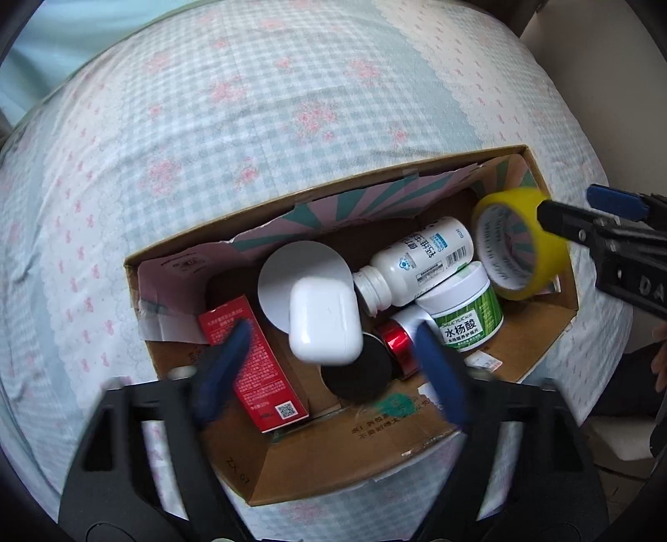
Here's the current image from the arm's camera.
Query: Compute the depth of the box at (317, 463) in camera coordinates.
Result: approximately 13.0 cm
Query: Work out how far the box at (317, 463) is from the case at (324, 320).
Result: approximately 10.3 cm
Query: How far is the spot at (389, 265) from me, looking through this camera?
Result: approximately 18.5 cm
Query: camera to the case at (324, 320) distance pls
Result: approximately 15.6 cm
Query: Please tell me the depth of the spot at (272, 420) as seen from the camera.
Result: approximately 15.6 cm
